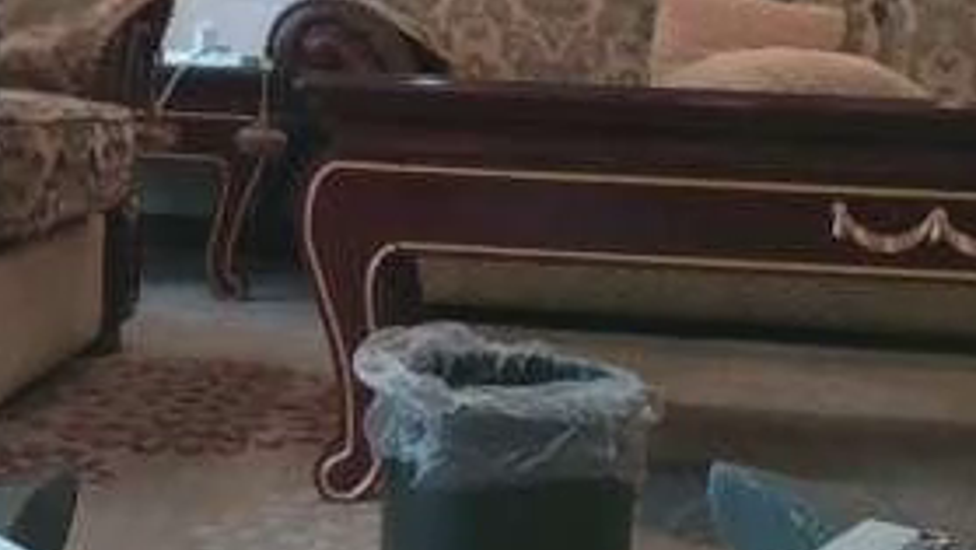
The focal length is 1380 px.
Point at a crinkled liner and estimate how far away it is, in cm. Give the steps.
Pixel: (474, 411)
Edges: (372, 406), (659, 406)
Size in pixels = 659 − 372 = 287 px
Real size ≈ 23.9 cm
Depth = focal length × real size ÷ size in pixels = 1380 × 23.9 ÷ 287 = 114.9 cm
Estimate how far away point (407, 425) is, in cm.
112.4
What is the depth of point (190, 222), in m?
3.72
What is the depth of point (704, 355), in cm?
264.2
